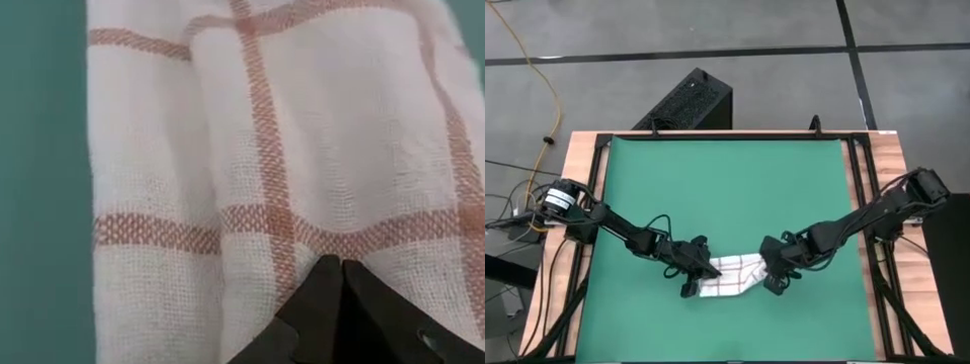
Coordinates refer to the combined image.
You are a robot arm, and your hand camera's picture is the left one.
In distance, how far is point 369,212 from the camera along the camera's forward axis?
0.349 ft

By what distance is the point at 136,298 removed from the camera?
0.347 feet

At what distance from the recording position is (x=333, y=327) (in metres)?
0.070

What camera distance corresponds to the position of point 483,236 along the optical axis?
0.096 meters

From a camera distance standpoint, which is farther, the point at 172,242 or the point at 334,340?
the point at 172,242

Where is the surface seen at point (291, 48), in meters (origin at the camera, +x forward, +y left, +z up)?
(0.127, -0.014, 0.038)

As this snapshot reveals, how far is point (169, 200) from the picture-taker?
11.6cm

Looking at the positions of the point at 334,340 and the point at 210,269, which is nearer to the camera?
the point at 334,340

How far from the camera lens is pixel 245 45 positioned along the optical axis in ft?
0.421

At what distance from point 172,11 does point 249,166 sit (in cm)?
5.6

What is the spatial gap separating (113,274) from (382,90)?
0.267 feet

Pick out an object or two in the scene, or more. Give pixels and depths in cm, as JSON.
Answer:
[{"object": "cloth", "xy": [309, 165], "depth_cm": 11.6}]

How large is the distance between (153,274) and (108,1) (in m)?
0.082

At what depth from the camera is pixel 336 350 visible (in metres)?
0.068

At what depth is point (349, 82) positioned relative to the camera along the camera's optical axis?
11.7 cm

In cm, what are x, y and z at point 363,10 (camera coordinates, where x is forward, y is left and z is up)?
(12.1, -3.4, 4.7)
